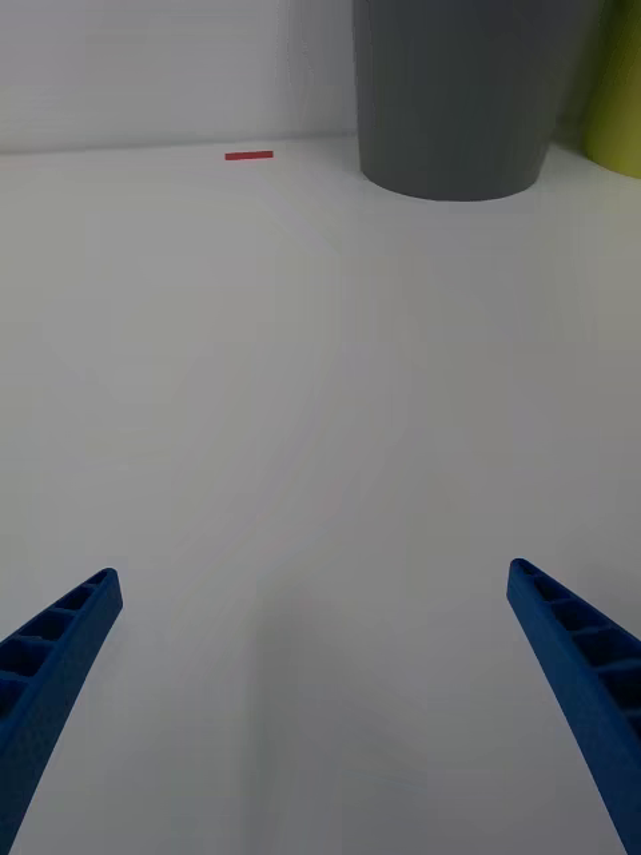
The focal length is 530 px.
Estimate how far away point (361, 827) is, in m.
0.138
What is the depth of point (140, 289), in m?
0.328
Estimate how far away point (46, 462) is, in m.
0.228
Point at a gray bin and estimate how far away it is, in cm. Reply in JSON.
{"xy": [433, 99], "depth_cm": 36.5}
